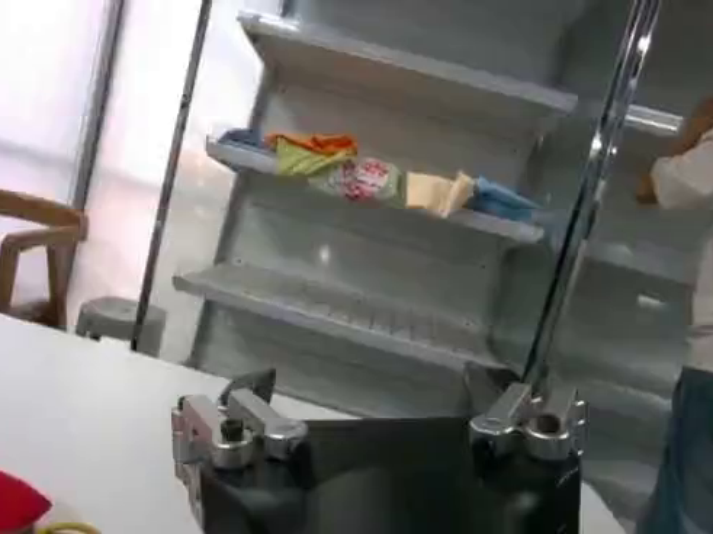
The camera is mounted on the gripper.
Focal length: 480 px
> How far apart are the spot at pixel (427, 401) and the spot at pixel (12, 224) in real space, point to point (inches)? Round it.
68 inches
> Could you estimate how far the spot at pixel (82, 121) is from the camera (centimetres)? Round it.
192 centimetres
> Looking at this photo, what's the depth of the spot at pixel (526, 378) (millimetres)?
1109 millimetres
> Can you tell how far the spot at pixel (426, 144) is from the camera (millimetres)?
1562 millimetres
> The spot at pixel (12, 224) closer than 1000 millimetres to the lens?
No
